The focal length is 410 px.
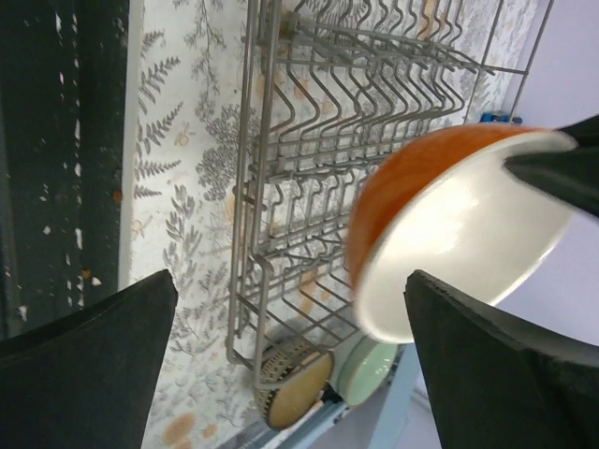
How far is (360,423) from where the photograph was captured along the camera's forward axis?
781 millimetres

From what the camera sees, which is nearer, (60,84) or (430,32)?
(60,84)

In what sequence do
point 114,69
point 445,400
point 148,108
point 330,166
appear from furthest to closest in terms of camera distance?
point 330,166 → point 148,108 → point 114,69 → point 445,400

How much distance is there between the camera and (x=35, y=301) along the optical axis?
265mm

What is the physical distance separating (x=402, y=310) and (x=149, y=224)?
202 mm

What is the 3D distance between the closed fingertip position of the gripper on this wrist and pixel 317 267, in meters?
0.36

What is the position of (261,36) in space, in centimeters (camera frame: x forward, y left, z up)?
(31.6, 3.0, 14.6)

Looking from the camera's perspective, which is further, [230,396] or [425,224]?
[230,396]

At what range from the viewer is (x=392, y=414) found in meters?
0.73

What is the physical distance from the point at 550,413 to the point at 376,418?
0.75m

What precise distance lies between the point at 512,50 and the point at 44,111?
725mm

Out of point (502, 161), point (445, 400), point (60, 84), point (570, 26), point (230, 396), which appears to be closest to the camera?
point (445, 400)

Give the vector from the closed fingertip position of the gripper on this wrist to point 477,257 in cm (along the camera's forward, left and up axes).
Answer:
(7.3, -10.1, 0.2)

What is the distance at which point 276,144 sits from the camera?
0.36 m

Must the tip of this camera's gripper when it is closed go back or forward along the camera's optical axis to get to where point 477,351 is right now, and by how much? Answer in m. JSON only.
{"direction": "back", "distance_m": 0.057}

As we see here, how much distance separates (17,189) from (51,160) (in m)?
0.03

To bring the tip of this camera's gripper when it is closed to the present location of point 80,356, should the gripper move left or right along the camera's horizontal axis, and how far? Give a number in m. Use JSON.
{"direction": "left", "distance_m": 0.042}

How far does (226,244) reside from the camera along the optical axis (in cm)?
37.7

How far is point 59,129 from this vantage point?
0.777ft

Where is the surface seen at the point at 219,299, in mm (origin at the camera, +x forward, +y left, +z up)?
(399, 80, -75)

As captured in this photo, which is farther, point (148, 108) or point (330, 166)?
point (330, 166)

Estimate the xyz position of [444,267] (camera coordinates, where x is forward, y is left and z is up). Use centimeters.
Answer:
(22.3, -7.9, -2.3)

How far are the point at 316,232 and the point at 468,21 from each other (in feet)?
1.16

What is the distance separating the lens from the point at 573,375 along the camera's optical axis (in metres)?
0.06

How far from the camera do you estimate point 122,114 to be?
0.26 metres

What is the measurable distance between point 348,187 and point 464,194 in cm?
28.8

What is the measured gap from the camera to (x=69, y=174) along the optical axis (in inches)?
9.84
